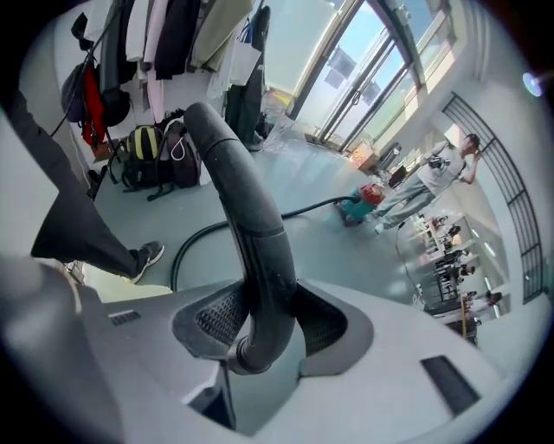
**Please determine whether the spot at [331, 152] is closer to the camera than the spot at [338, 242]. Answer yes or no.**
no

**Please determine whether the spot at [374, 216] is closer to the camera than the spot at [170, 238]. Answer yes or no.**
no

**Please determine whether the spot at [318, 260] is closer to the camera than the spot at [346, 194]. Answer yes or no.**
yes

**Give me the depth of the spot at [303, 160]. Measure in m.**
Somewhere near 1.71m.

**I need the actual distance from the spot at [318, 260] to the spot at [346, 194], not the on-screen one. Measure in m.**
It's about 1.20m.

**Let me check the distance from the spot at [338, 242] to the spot at [303, 160]. Measure in m.**
Approximately 1.17m.

